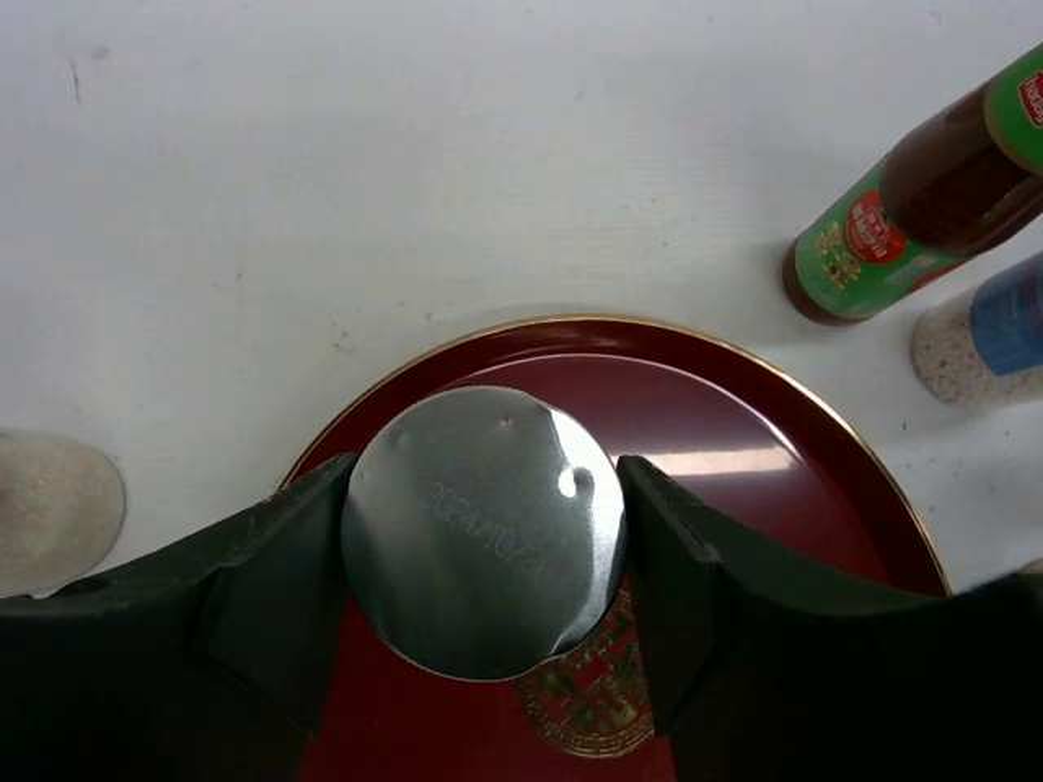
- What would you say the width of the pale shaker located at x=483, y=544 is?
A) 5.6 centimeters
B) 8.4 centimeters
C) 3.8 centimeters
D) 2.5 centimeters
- A
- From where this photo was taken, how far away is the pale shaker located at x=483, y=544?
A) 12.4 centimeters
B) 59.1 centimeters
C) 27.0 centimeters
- A
